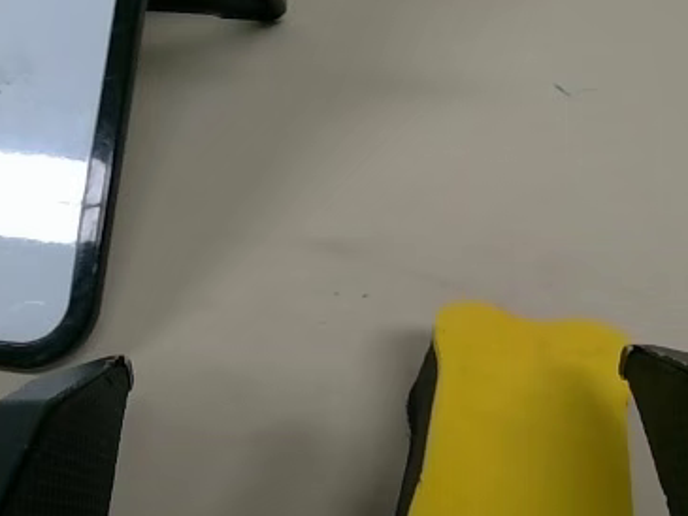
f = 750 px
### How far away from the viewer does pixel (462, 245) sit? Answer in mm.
149 millimetres

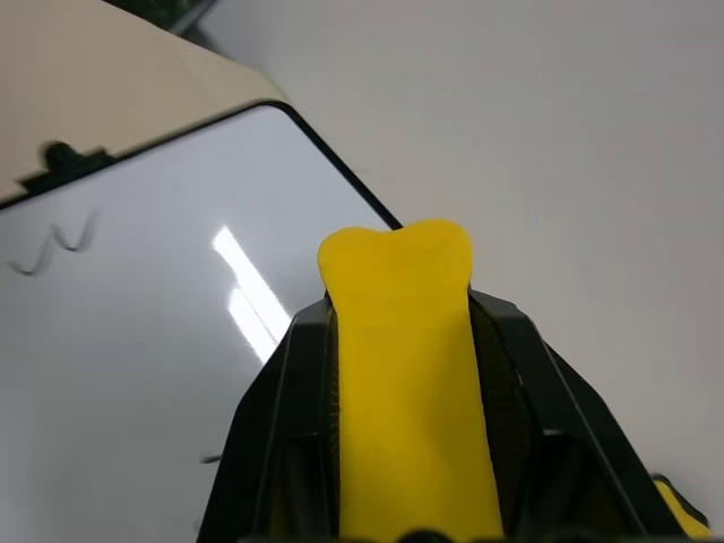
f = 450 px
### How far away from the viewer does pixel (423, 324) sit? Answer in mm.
89 millimetres

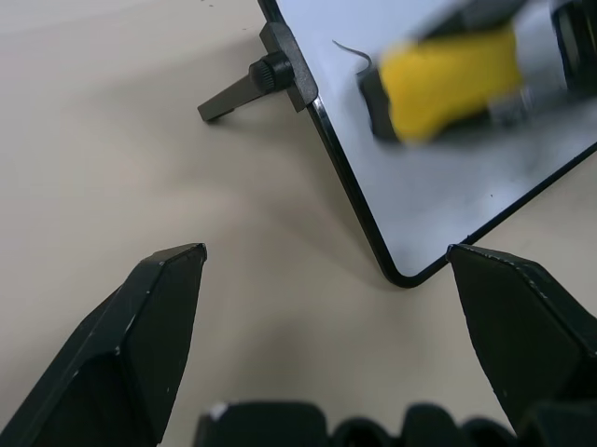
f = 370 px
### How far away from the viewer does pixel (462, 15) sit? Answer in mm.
126 millimetres

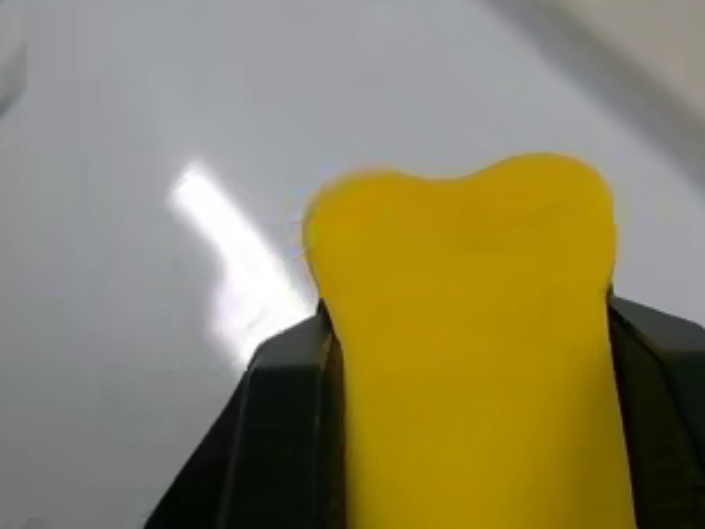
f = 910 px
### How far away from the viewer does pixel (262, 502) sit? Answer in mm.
66 millimetres

